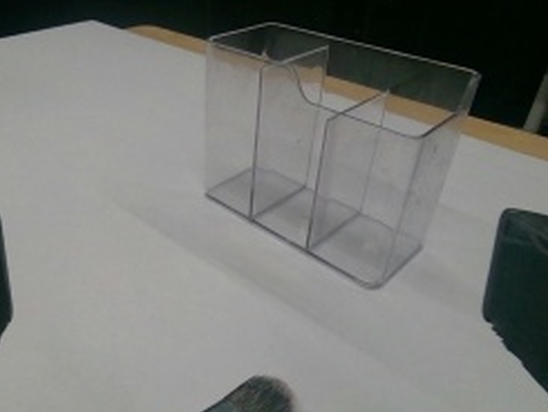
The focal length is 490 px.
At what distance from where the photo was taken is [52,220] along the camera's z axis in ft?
0.908

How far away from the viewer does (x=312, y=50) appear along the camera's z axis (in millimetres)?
285

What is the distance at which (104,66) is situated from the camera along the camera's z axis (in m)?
0.510

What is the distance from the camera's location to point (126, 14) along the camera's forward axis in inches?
50.55

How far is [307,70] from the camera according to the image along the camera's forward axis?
0.276m

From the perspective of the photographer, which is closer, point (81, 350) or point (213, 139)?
point (81, 350)

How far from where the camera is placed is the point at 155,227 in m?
0.283

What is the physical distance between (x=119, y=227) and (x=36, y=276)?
2.26 inches

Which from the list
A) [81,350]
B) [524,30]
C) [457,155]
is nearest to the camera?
[81,350]

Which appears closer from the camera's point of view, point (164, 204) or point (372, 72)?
point (372, 72)

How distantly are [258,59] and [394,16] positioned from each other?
1603 mm

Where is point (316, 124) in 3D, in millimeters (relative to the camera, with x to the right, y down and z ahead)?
(19, -39, 236)

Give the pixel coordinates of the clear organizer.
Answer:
(336, 148)

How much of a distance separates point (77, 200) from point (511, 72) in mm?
1780

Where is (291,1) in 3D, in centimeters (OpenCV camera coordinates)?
(5.4, -66.4, 158.0)

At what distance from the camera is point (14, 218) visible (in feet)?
0.898

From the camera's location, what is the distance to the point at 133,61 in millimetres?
531

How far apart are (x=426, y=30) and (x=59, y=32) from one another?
1.445 m
